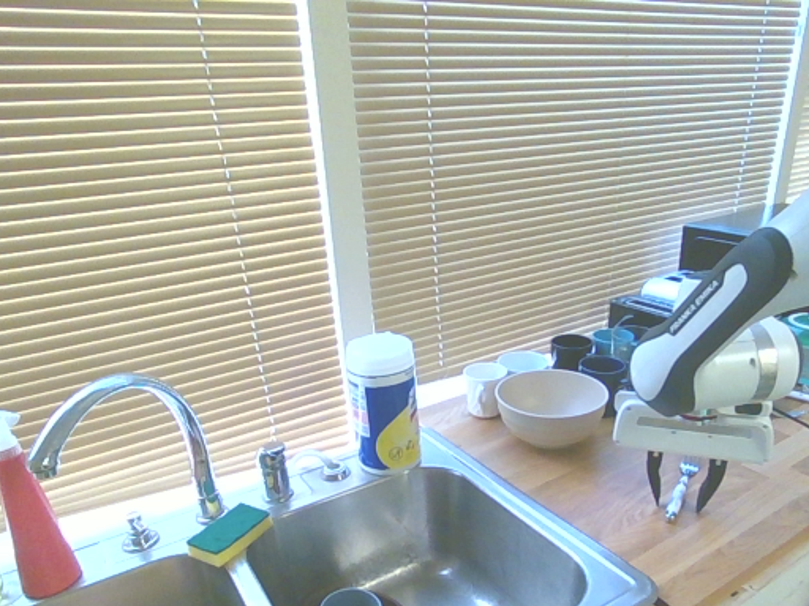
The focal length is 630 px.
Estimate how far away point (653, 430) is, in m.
0.848
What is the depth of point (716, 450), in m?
0.830
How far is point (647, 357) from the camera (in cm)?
67.6
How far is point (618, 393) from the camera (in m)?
0.857
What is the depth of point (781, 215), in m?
0.531
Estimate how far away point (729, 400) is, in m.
0.672
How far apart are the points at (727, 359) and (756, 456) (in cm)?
23.2
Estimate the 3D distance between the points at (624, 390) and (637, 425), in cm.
5.0
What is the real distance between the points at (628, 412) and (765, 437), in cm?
16.8
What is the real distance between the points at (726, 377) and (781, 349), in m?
0.067
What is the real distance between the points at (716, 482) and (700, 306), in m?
0.363
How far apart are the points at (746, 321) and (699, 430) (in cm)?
30.2
